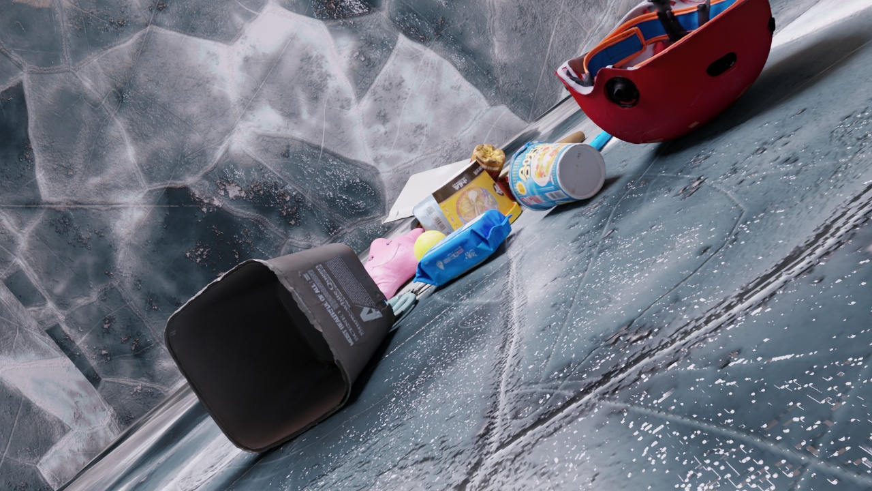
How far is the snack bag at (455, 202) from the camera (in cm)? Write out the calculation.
Opposite edges: (426, 229), (492, 179)
True span ≈ 15.9 cm
Span in the image = √((492 - 426)² + (229 - 179)²) = 83 px
Focal length ≈ 630 px
Distance from the camera = focal length · true span / span in the image = 630 · 15.9 / 83 = 120.7 cm
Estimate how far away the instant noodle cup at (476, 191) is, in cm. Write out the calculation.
Opposite edges: (468, 165), (513, 222)
True span ≈ 11.9 cm
Span in the image = √((513 - 468)² + (222 - 165)²) = 73 px
Distance from the camera = focal length · true span / span in the image = 630 · 11.9 / 73 = 102.7 cm
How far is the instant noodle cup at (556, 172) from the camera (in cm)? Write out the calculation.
Opposite edges: (507, 175), (605, 174)
True span ≈ 12.9 cm
Span in the image = √((605 - 507)² + (175 - 174)²) = 98 px
Distance from the camera = focal length · true span / span in the image = 630 · 12.9 / 98 = 82.9 cm
